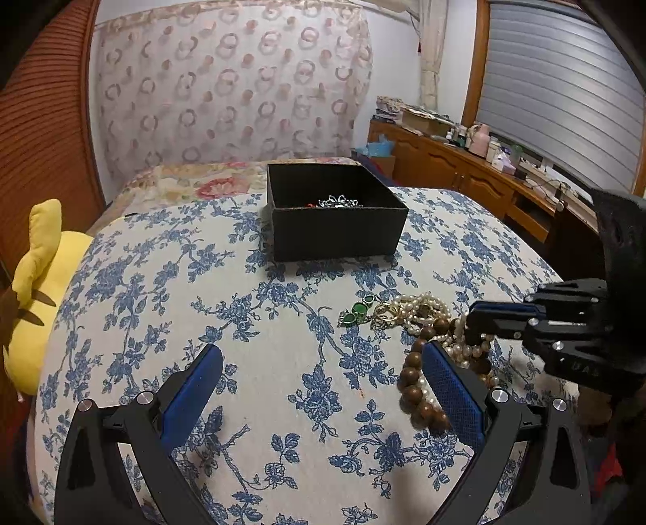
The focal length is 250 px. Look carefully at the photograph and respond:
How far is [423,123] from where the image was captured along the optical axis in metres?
1.456

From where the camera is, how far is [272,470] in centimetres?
10.4

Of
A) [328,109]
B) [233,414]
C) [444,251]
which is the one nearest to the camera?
[233,414]

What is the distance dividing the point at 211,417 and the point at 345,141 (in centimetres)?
230.9

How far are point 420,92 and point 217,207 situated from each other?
7.464 ft

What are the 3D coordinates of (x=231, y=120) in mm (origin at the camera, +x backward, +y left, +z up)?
(-1590, 719, 1213)

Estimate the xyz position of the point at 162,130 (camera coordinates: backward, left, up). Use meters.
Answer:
(-1.387, 1.254, 1.127)

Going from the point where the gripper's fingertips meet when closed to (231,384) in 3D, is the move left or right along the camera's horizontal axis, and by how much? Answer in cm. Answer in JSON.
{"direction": "left", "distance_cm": 5.8}

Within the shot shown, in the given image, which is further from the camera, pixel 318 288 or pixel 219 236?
pixel 219 236

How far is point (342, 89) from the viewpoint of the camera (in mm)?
1667

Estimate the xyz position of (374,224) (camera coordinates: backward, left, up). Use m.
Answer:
(-0.224, -0.048, 0.047)

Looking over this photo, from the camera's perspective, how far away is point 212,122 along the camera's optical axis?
5.036 ft

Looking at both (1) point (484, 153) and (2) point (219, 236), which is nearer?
(2) point (219, 236)

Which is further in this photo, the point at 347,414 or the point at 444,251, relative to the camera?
the point at 444,251

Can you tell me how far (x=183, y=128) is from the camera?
1.459 metres

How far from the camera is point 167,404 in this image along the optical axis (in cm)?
6.3

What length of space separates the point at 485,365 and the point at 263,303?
17.7cm

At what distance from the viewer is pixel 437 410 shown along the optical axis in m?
0.126

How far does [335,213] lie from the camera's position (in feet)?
0.683

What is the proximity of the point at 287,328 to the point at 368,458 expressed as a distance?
108 mm

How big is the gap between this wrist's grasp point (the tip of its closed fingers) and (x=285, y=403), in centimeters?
5.0

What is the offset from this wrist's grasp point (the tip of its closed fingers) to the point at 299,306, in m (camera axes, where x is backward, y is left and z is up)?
(-0.065, 0.019, 0.010)

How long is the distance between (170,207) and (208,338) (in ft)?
0.784

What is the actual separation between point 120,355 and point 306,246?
188mm

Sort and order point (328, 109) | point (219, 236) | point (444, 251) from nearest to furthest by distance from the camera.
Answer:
point (219, 236)
point (444, 251)
point (328, 109)

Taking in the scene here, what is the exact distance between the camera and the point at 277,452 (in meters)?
0.113

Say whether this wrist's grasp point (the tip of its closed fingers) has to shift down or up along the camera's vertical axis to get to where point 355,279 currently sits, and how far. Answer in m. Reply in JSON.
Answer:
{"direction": "up", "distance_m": 0.031}
